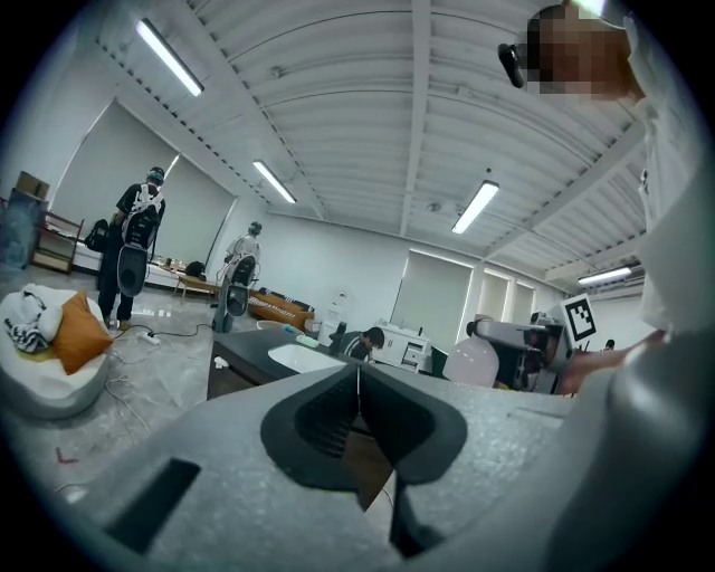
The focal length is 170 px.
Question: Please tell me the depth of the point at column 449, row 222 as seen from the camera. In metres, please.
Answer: roughly 2.845m

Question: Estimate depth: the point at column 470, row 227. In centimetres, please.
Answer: roughly 272.6cm

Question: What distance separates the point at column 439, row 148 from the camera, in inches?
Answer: roughly 59.2in

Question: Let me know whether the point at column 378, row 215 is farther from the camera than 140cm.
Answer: yes

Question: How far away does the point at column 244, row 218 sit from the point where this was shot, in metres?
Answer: roughly 3.928m

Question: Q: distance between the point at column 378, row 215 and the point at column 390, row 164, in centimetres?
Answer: roughly 145.7cm

